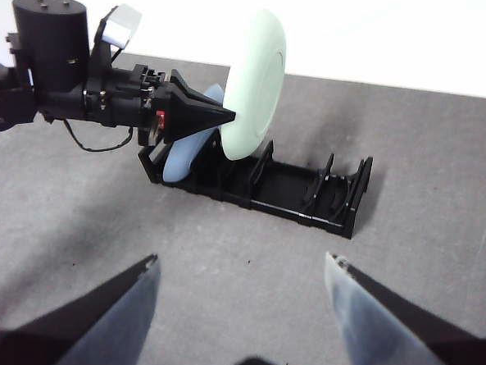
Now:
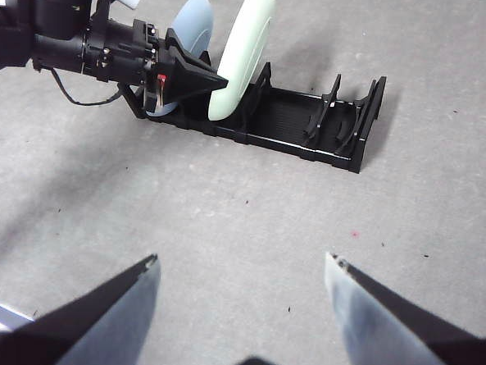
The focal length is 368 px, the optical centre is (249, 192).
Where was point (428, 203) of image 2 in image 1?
[413, 269]
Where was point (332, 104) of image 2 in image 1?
[326, 177]
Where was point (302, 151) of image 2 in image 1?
[299, 217]
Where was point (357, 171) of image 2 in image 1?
[349, 237]
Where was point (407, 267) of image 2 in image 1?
hidden
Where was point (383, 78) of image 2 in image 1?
[370, 158]
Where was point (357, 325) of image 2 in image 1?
on the gripper
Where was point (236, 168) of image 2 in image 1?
[240, 230]
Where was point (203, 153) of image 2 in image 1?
[210, 216]
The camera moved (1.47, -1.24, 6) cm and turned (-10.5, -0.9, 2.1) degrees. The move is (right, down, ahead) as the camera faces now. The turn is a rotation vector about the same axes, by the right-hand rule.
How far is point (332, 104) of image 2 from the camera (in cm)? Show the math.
Same point in image 1: (326, 177)
Lens distortion: small
Corrected for the turn = (326, 177) rotated by (10.5, 0.9, -2.1) degrees = (332, 105)
Parallax in y = 105 - 104 = 1 px, too small to triangulate
Depth by eye ≈ 58.3 cm
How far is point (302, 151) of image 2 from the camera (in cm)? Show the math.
Same point in image 1: (299, 217)
Lens distortion: small
Corrected for the turn = (299, 217) rotated by (10.5, 0.9, -2.1) degrees = (305, 147)
Parallax in y = 147 - 151 = -4 px, too small to triangulate
Depth by eye ≈ 55.2 cm
